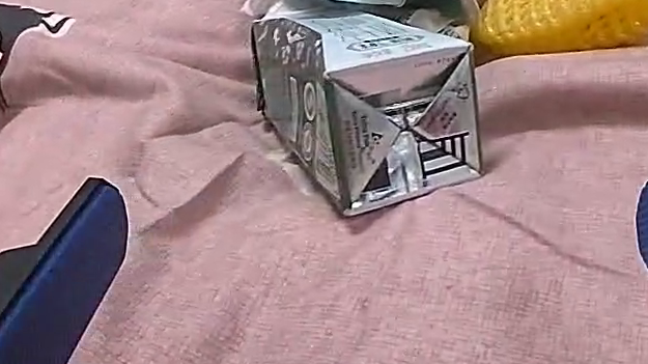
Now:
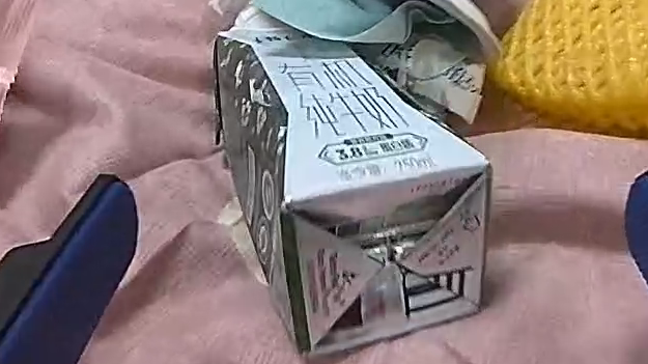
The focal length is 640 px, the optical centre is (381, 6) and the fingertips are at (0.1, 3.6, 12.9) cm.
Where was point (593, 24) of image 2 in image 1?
out of view
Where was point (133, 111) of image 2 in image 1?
[186, 89]
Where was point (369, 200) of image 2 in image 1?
[386, 71]
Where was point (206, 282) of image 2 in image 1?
[260, 194]
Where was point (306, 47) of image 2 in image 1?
[326, 12]
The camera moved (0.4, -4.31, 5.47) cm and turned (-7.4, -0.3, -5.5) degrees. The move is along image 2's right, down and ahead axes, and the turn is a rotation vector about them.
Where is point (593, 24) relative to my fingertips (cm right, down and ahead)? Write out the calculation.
In image 1: out of view, so can't triangulate
Depth ≈ 19.5 cm
Right of the camera ≈ 6.7 cm
Down from the camera ≈ 0.6 cm
Offset = (right, down, depth) - fingertips = (6.7, 0.6, 19.5) - (0.1, 3.6, 12.9) = (6.6, -3.0, 6.6) cm
Between the fingers? no
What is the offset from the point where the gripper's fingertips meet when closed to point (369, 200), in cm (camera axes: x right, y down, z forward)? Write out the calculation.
In image 1: (386, 71)
Lens distortion: small
Corrected for the turn = (386, 71) rotated by (7.4, 0.3, 5.5) degrees = (387, -11)
Disparity in y = -11 - 200 = -211 px
Pixels from centre = -11 - 6 = -17 px
Depth = (focal length * move down - pixels from centre * move ahead) / disparity = (640 * (-4.31) - (-17) * 5.47) / (-211) = (-2758.4 - (-92.99)) / (-211) = -2665.41 / (-211) = 12.6 cm
Right of the camera ≈ -0.2 cm
Down from the camera ≈ 4.0 cm
Offset = (right, down, depth) - fingertips = (-0.2, 4.0, 12.6) - (0.1, 3.6, 12.9) = (-0.3, 0.4, -0.3) cm
Between the fingers? yes
